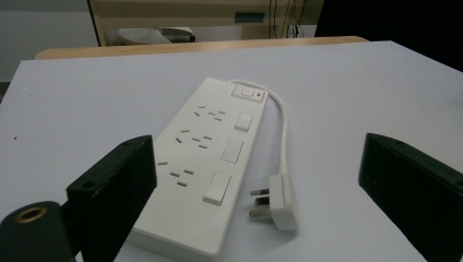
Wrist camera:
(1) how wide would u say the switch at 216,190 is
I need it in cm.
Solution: Around 1.3 cm.
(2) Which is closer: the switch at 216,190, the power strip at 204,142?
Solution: The switch.
